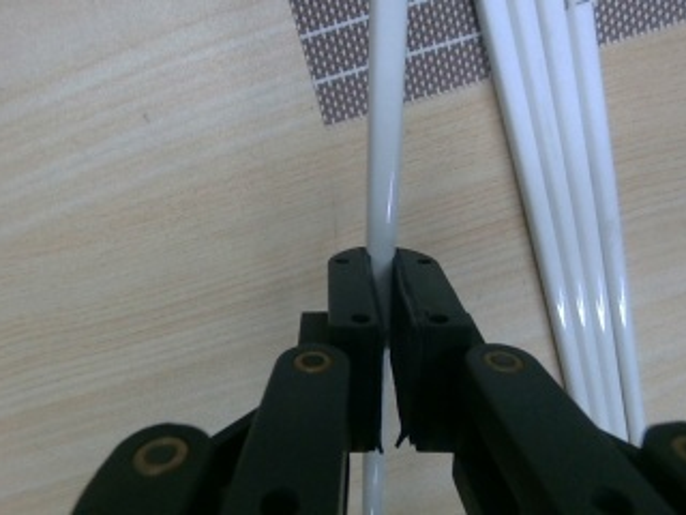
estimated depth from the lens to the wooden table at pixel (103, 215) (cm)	13.7
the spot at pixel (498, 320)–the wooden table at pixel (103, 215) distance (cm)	12.7
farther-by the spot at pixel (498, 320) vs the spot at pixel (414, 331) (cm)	7.4
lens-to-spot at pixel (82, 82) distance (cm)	12.8
